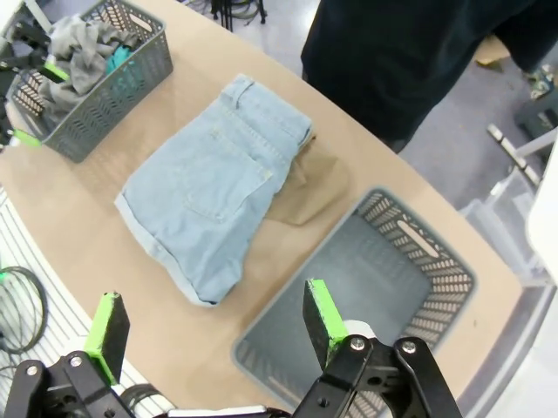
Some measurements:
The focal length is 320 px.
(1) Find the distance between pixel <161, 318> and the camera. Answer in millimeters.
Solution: Approximately 470 mm.
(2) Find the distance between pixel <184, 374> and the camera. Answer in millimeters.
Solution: Approximately 455 mm.
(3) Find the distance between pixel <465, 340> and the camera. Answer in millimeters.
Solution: Approximately 436 mm.
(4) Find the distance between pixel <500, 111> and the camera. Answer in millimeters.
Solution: Approximately 1403 mm.
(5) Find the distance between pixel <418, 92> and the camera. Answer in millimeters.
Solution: Approximately 474 mm.
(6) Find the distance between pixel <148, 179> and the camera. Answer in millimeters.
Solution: Approximately 432 mm.
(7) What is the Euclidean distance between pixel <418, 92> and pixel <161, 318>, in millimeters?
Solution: My estimate is 568 mm.
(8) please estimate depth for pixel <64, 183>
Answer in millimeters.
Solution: The depth is 516 mm.
